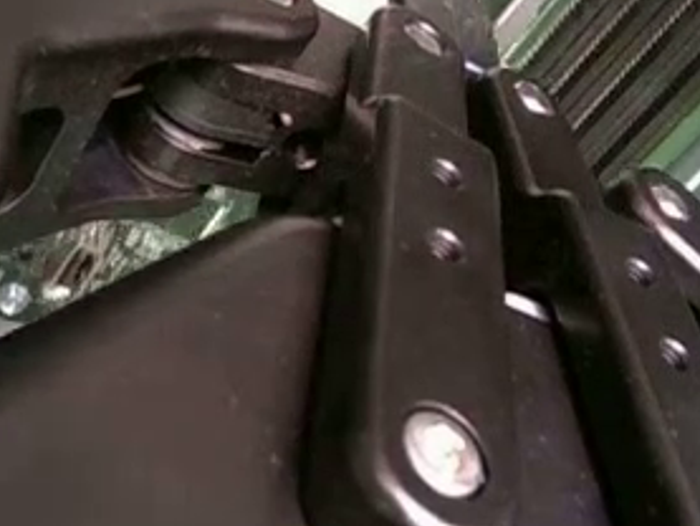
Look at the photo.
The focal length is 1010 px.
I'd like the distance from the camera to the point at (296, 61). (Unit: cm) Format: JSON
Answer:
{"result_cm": 11.8}
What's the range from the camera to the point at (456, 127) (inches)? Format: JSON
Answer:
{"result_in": 4.6}
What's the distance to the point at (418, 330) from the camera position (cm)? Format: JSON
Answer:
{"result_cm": 7.8}
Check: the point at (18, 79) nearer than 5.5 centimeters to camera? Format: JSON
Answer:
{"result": false}
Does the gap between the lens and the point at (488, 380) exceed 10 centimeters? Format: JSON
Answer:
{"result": false}
